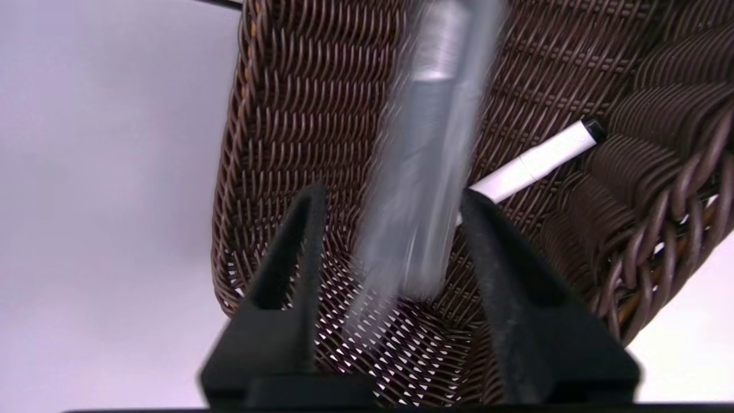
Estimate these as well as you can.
Which one's nearer, point <528, 211> or point <465, 321>? Reply in plain English.
Answer: For point <528, 211> versus point <465, 321>, closer to the camera is point <528, 211>.
Need the closer of point <683, 338> and point <140, 257> to the camera. Reply in plain English.
Answer: Of point <683, 338> and point <140, 257>, the one in front from the camera's view is point <683, 338>.
Quick one: depth of the white marker at pixel <535, 163> in inches? Reply in plain English.
Answer: The photo places the white marker at pixel <535, 163> at a depth of 7.6 inches.
From where the camera stands, is point <608, 261> or point <343, 175> closer? Reply in plain English.
Answer: In the depth comparison of point <608, 261> and point <343, 175>, the closer one is point <608, 261>.
From this vantage point, how far off is point <108, 197> in inches? Reply in plain English.
Answer: Judging by eye, point <108, 197> is 7.6 inches from the camera.
